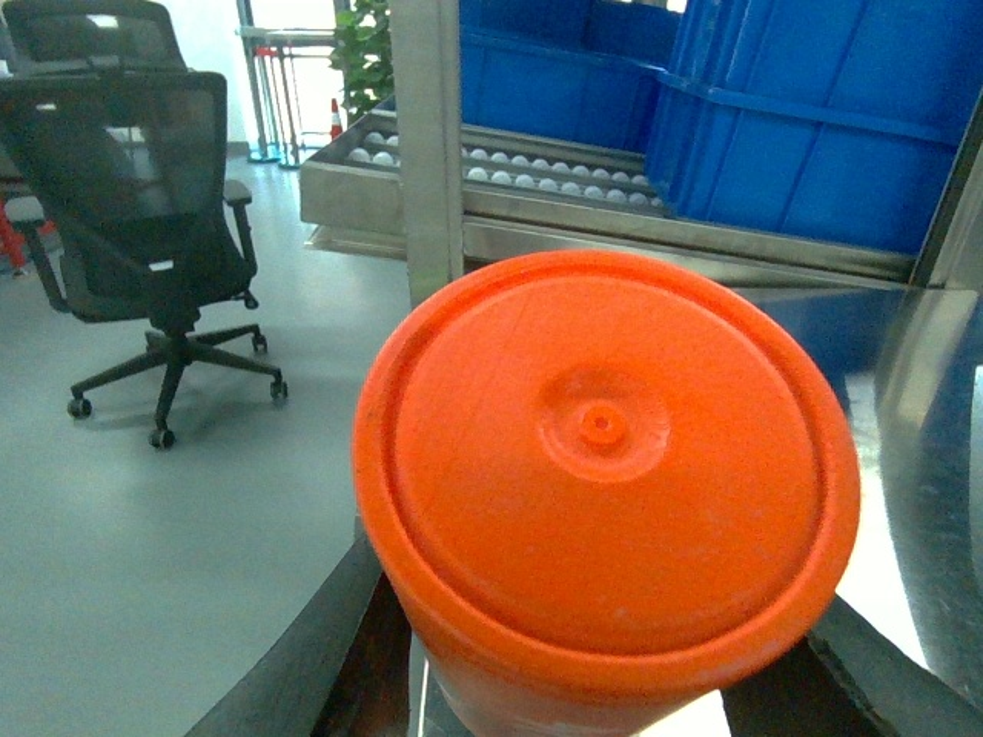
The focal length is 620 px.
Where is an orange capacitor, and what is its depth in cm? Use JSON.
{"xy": [607, 492], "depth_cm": 6.1}
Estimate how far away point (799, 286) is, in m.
0.759
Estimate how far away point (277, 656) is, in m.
0.066
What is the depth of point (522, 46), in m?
1.026
